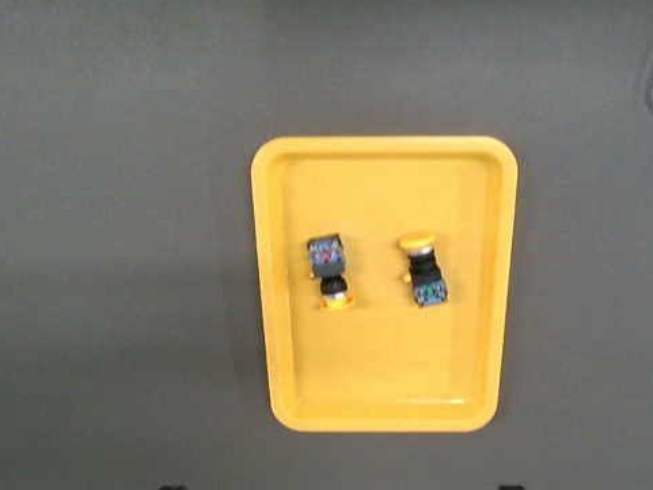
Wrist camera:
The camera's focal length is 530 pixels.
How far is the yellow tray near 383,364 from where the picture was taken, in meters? approx. 0.625 m
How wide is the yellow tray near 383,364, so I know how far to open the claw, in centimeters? approx. 26.2 cm
